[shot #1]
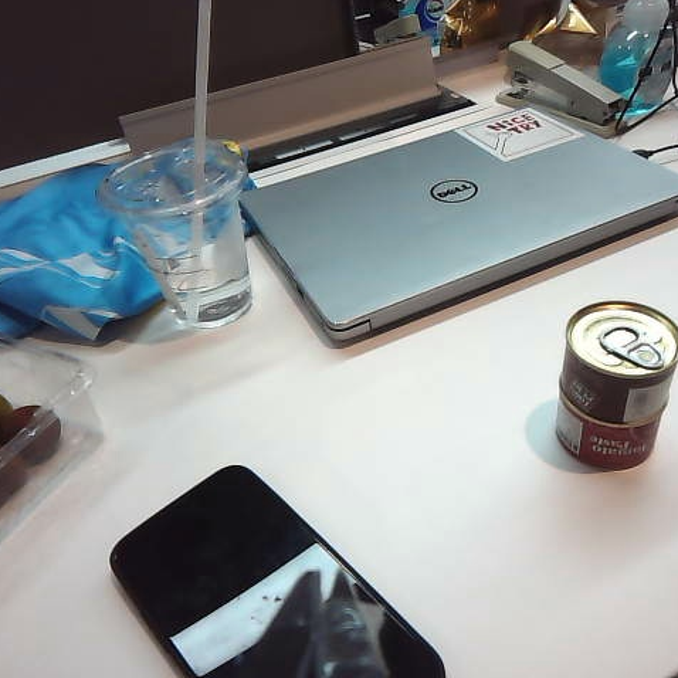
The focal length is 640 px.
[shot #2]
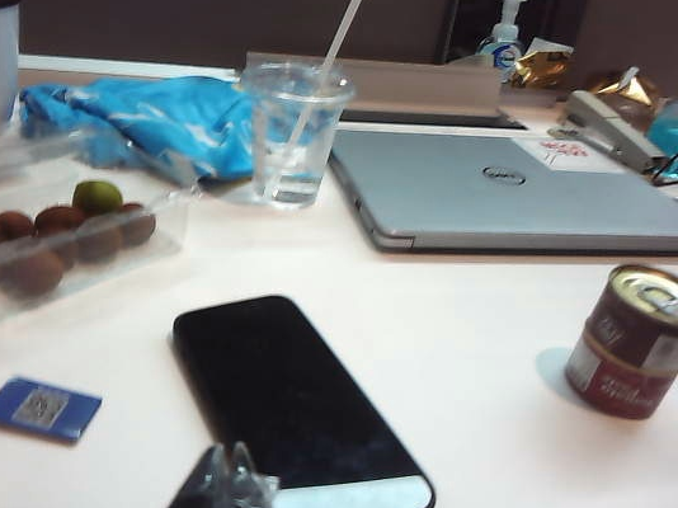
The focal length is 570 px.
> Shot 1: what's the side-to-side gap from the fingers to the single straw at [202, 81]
Maybe 117 millimeters left.
